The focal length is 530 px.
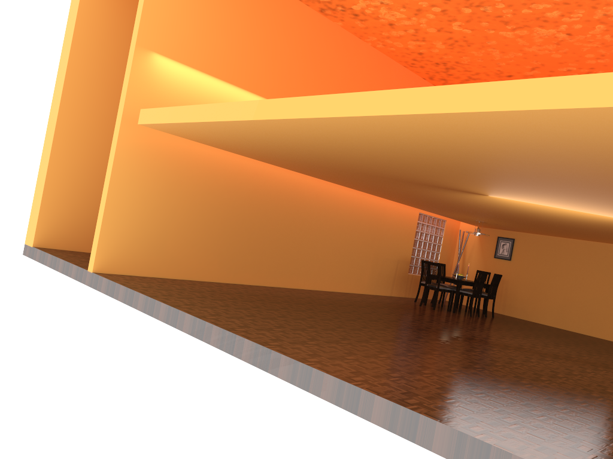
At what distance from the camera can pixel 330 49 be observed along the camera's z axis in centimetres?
826

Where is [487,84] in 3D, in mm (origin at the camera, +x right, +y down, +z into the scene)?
(1002, -804, 2938)

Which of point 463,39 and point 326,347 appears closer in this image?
point 326,347

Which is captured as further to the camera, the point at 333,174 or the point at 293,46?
the point at 293,46

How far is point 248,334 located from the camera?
4.23 metres

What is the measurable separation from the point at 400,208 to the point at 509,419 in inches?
280

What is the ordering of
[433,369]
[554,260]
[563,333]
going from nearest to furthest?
1. [433,369]
2. [563,333]
3. [554,260]

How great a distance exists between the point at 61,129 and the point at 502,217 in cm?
677

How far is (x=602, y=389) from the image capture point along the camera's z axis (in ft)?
15.4

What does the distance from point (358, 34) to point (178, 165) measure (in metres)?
3.88

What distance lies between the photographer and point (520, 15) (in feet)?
22.7

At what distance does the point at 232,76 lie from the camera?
7048mm

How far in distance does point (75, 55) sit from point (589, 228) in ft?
25.7

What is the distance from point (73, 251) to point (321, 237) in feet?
12.4

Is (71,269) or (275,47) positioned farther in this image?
(275,47)

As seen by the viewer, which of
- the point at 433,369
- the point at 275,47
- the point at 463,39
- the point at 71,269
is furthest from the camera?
the point at 463,39

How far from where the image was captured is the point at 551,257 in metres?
10.3

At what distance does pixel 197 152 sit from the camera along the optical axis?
6.81 m

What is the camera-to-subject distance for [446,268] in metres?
11.6

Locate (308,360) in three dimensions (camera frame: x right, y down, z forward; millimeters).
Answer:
(15, 920, 3718)

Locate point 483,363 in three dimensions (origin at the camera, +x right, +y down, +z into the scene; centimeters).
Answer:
(163, 123, 486)

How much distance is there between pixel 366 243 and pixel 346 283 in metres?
0.83

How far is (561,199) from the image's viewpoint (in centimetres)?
556
